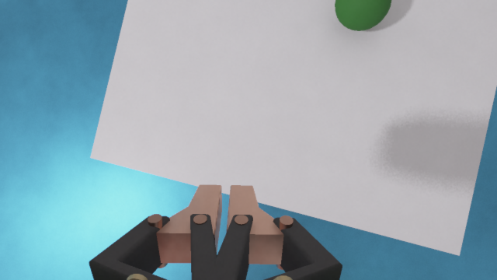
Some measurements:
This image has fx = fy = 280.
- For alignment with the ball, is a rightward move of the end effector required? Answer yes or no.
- yes
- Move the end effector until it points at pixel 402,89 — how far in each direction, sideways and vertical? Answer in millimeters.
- right by 142mm, up by 10mm
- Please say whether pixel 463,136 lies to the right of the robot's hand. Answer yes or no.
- yes
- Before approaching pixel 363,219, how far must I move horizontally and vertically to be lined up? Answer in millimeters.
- right by 108mm, down by 90mm
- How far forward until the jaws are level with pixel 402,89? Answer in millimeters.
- 136mm
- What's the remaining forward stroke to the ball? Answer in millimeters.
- 135mm
